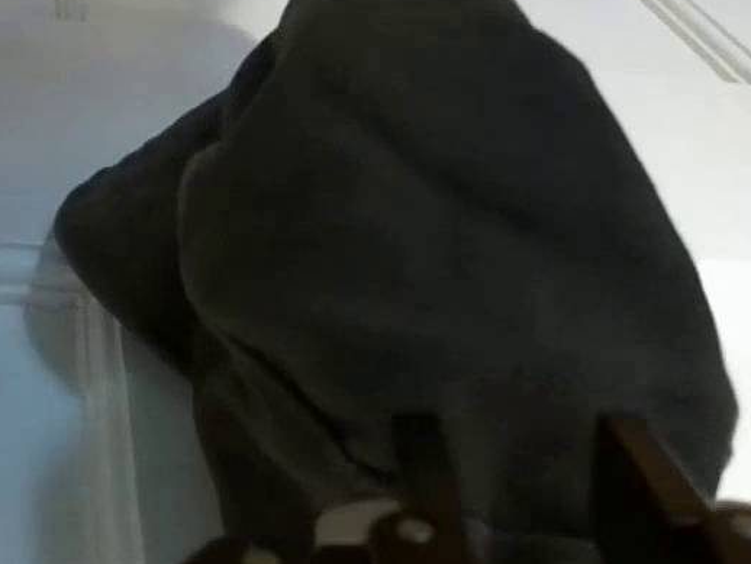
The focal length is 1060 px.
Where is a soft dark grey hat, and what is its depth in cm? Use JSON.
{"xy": [383, 247], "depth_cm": 20.6}
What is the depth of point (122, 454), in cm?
29.5
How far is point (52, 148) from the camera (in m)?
0.402
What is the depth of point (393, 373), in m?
0.197
